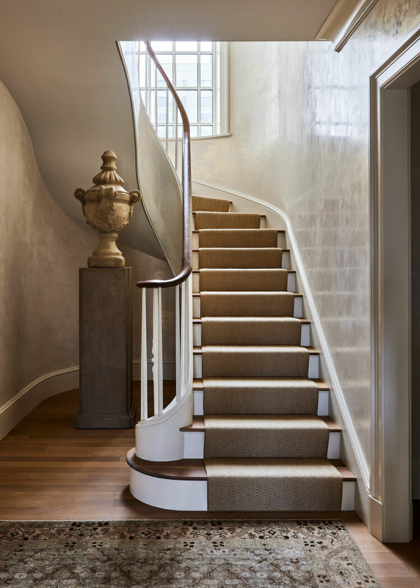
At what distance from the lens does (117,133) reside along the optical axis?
4.10 metres

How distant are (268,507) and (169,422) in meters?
0.64

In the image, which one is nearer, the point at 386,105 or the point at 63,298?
the point at 386,105

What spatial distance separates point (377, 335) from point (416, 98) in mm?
1296

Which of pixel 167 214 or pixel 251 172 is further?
pixel 251 172

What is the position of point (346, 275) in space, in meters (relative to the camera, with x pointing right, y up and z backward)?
(0.73, 0.10, -2.70)

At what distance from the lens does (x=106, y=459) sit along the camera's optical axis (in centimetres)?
317

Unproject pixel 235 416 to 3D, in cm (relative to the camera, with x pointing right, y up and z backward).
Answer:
(14, -70, -293)

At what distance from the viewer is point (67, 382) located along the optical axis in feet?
16.7

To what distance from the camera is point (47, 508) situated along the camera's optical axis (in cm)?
249

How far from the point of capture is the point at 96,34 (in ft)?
9.37

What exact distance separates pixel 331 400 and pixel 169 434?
3.22ft

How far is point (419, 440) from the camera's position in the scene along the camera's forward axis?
2717 mm

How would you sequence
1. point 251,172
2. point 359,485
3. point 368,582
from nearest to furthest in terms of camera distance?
1. point 368,582
2. point 359,485
3. point 251,172

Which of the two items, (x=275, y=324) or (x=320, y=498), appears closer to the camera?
(x=320, y=498)

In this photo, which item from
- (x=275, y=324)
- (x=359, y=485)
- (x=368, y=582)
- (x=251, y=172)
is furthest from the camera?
(x=251, y=172)

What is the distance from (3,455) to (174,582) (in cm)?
180

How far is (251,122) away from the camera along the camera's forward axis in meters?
5.54

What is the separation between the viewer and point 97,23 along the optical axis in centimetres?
272

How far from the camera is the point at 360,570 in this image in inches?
78.2

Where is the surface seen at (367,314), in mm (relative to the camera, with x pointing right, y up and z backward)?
(729, -97, -2352)

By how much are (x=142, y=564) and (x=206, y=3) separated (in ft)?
8.35

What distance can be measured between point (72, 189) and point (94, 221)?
916mm
